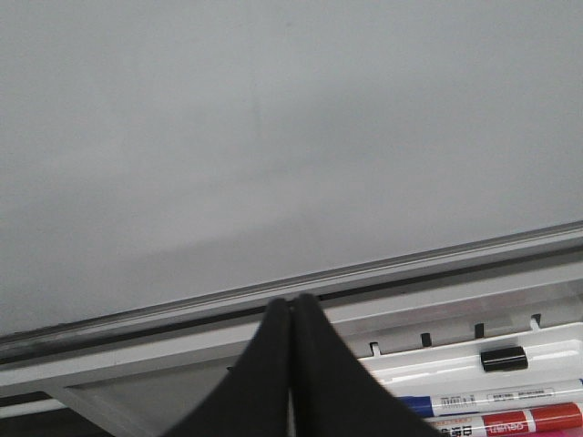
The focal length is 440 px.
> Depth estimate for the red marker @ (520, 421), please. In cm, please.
About 31 cm
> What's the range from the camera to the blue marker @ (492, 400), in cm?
About 32 cm
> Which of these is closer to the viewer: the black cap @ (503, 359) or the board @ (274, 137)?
The board
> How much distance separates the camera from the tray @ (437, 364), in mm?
About 351 mm
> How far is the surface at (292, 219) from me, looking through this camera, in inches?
About 10 in
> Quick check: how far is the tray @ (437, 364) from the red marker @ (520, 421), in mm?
About 66 mm
